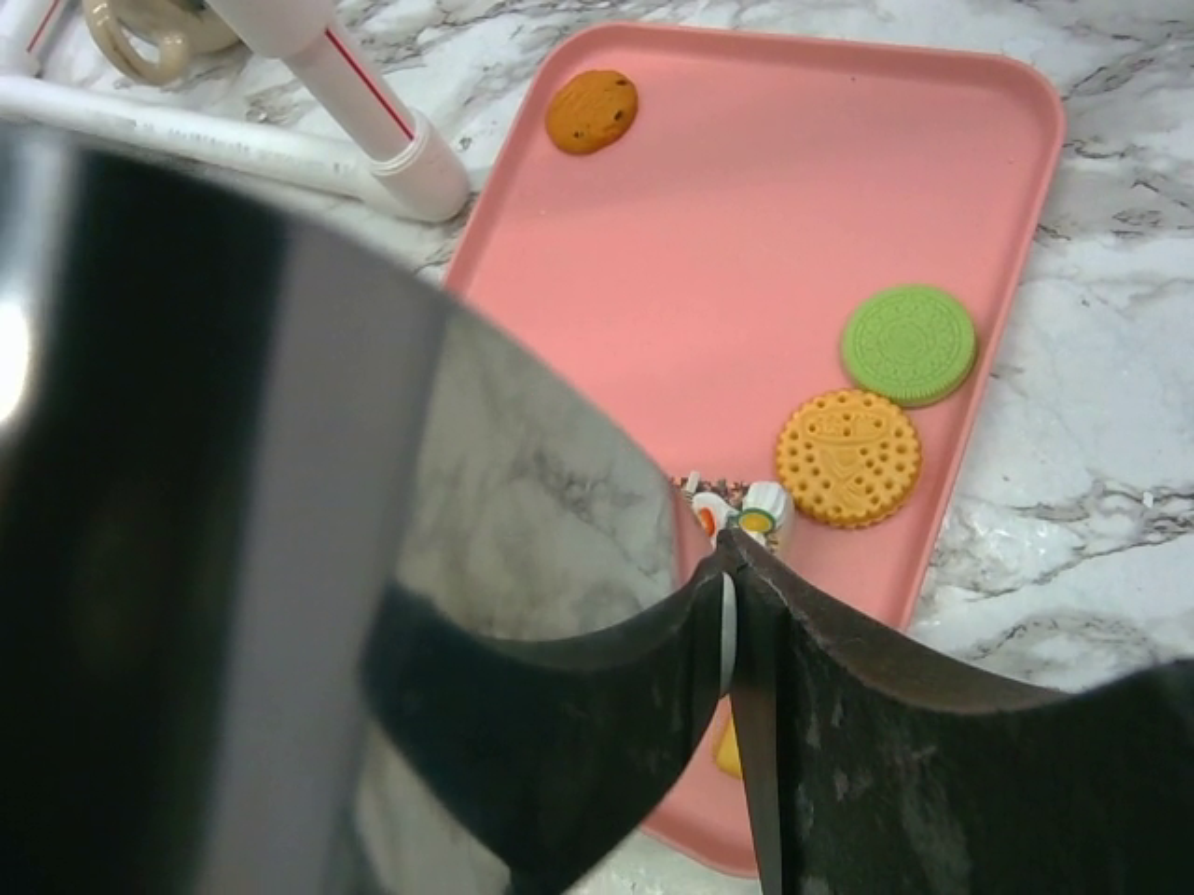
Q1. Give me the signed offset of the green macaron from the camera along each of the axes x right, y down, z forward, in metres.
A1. (0.108, -0.038, 0.257)

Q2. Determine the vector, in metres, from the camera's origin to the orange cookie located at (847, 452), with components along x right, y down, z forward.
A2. (0.084, 0.000, 0.251)

